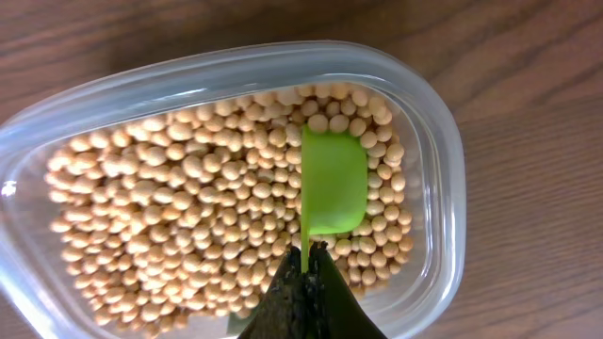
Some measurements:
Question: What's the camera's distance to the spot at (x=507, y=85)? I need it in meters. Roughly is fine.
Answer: approximately 0.16 meters

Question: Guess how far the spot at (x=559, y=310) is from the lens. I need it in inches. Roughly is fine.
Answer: approximately 8 inches

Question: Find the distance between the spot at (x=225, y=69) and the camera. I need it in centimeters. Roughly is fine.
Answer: approximately 8 centimeters

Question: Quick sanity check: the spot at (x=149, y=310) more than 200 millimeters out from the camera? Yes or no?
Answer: no

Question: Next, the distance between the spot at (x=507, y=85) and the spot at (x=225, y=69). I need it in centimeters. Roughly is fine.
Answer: approximately 15 centimeters

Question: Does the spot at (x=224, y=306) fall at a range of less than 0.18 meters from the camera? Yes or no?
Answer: yes

